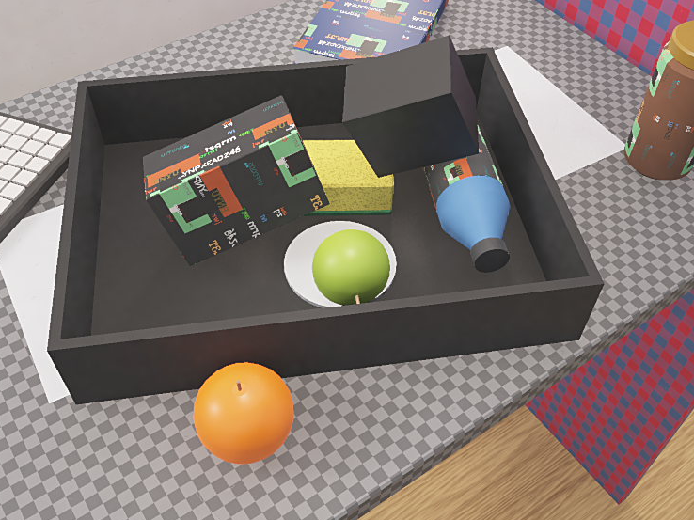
How far into the scene is the jar @ 680,102, counting from the camera (mm)?

Seen from the camera, the jar @ 680,102 lies at a depth of 662 millimetres.

Verify: the bottle @ 472,206 has smaller depth from the camera than the spot at 425,8. Write 1 for yes and 0 for no.

1

Tell me the distance between the camera and the box @ 232,181. Report lengths in mm.

The distance from the camera to the box @ 232,181 is 588 millimetres.

Is the book @ 372,18 nearer the camera than the spot at 39,309, or is it the reverse?

Comparing the book @ 372,18 and the spot at 39,309, the smaller distance from the camera belongs to the spot at 39,309.

Camera-wise, the spot at 231,203 or the spot at 237,11, which is closer?

Of the spot at 231,203 and the spot at 237,11, nearest the camera position is the spot at 231,203.

Next, the distance between the jar @ 680,102 and the bottle @ 472,206. Report lengths in mm.

In the real scene, the jar @ 680,102 and the bottle @ 472,206 are separated by 212 millimetres, point to point.

Say the depth of the spot at 267,419. Report lengths in mm.

The spot at 267,419 lies at roughly 505 millimetres from the camera.

From the camera, how far is the spot at 404,232 (mm)?

The depth at the spot at 404,232 is 684 millimetres.

